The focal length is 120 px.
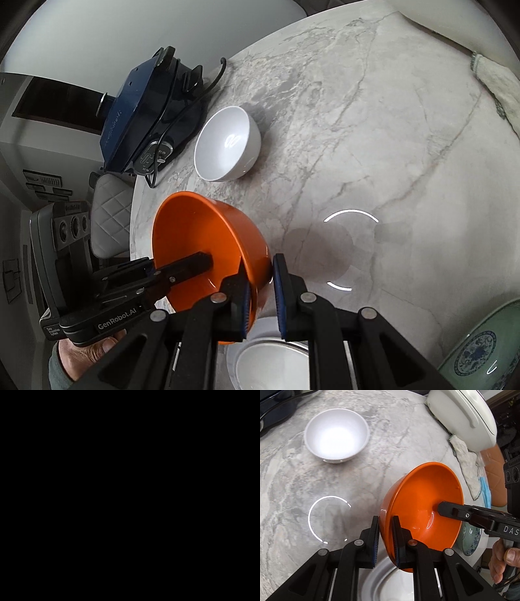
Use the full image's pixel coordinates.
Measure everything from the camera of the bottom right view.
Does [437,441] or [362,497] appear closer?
[362,497]

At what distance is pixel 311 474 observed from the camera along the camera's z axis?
17.7cm

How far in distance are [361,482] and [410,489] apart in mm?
112

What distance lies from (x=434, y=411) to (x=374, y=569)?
0.479 m

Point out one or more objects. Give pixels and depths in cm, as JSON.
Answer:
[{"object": "tabletop", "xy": [408, 434], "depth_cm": 28.5}, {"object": "white bowl", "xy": [336, 435], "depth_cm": 18.9}, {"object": "white plate", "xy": [377, 587], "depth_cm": 17.3}]

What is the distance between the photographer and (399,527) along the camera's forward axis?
9.6 centimetres

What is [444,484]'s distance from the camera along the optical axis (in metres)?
0.133

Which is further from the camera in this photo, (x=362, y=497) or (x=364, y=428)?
(x=362, y=497)

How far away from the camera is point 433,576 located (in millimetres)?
48

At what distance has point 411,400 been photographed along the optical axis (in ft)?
1.069

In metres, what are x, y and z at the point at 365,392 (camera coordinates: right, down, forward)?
(-0.071, -0.313, 0.250)

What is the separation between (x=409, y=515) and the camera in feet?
0.478

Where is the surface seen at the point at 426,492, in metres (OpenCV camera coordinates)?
(0.045, -0.004, 0.142)

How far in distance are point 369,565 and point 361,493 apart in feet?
0.524

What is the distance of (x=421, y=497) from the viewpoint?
5.65 inches

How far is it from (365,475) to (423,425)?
259mm

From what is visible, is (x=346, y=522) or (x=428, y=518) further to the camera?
(x=346, y=522)

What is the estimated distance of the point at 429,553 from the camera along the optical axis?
0.066 m
